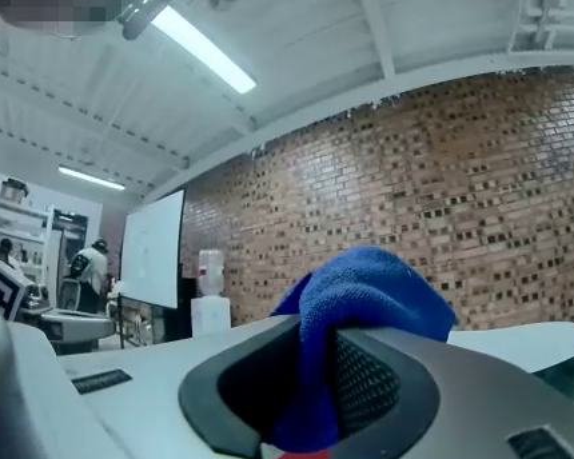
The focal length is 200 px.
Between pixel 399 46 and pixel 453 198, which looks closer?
pixel 453 198

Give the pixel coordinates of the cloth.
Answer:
(359, 298)

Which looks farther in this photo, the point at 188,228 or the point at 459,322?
the point at 188,228

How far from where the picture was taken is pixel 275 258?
2057 millimetres

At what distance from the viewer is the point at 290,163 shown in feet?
7.21

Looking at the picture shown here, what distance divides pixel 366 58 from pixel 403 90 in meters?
0.60

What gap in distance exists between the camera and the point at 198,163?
3377mm

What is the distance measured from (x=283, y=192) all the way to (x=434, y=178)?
146.7cm

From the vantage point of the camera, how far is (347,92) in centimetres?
194.3

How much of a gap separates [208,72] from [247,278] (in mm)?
2433

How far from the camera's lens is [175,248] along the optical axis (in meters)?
1.61

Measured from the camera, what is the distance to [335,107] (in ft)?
6.53

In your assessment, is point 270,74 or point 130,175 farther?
point 130,175

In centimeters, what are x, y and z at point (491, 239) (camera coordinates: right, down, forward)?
(147.1, 10.3, 104.9)

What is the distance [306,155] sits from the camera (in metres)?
2.09

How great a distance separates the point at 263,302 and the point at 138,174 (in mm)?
4336

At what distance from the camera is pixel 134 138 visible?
9.675 feet

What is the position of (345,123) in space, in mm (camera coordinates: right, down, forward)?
(593, -1113, 1896)
